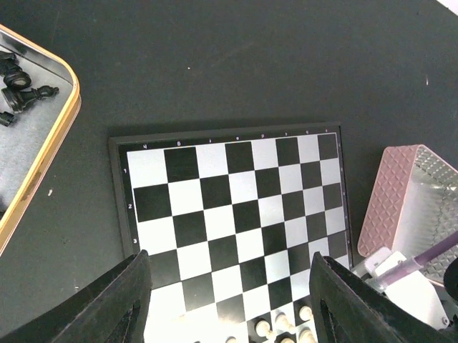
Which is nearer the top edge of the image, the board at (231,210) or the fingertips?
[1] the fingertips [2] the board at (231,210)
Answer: [2] the board at (231,210)
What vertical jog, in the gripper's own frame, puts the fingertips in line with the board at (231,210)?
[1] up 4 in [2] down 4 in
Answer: [2] down 4 in
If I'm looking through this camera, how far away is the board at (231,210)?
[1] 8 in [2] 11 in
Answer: [2] 11 in
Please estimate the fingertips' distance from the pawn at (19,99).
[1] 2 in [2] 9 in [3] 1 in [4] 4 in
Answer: [2] 9 in
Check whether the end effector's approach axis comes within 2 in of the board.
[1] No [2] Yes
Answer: [1] No
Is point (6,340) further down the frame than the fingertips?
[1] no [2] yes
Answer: [2] yes
